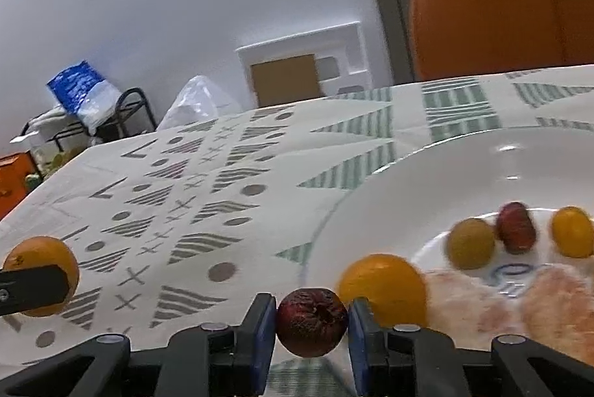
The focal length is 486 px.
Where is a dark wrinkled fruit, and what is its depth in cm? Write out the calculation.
Location: (312, 321)
Opposite edges: (312, 288), (312, 357)
Span in the image = 357 - 288 = 69 px
True span ≈ 1.9 cm
Depth = focal length · true span / span in the image = 486 · 1.9 / 69 = 13.4 cm
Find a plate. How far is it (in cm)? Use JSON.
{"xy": [367, 203], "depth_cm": 25.9}
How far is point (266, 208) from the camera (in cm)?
33.8
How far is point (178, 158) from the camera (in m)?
0.468
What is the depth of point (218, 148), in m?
0.461
